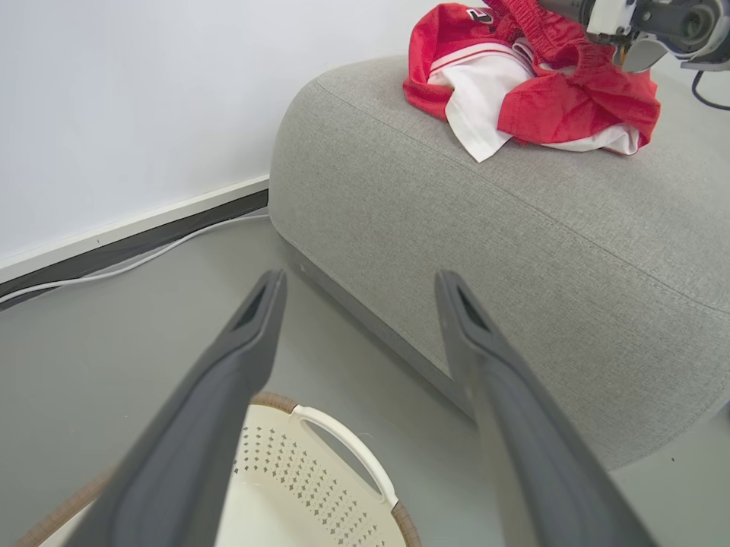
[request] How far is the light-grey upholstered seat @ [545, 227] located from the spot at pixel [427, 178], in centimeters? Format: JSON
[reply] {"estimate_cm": 10.9}
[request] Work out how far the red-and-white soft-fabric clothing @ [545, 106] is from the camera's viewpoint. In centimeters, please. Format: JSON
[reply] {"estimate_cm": 31.1}
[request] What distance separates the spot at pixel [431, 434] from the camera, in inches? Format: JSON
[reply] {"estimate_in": 18.1}
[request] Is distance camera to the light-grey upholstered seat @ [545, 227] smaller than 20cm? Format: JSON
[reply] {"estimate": false}
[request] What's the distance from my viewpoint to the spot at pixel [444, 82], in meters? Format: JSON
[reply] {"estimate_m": 0.352}
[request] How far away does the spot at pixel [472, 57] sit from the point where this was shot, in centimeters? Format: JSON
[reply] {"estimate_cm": 34.4}
